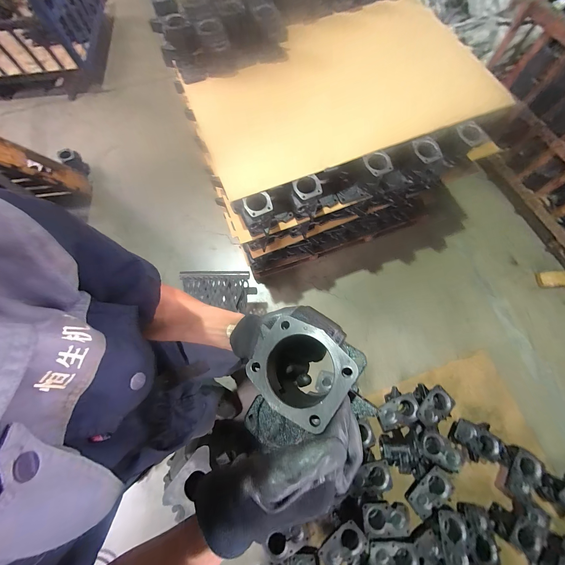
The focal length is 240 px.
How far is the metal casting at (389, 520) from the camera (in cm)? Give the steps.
Edge pixels: (362, 519), (409, 519)
True span ~ 19.4 cm
Span in the image = 409 - 362 = 47 px
Depth = focal length * true span / span in the image = 240 * 19.4 / 47 = 99.1 cm
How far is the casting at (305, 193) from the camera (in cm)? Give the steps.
Edge pixels: (307, 175), (307, 216)
True span ~ 14.8 cm
Span in the image = 216 - 175 = 41 px
Depth = focal length * true span / span in the image = 240 * 14.8 / 41 = 86.6 cm
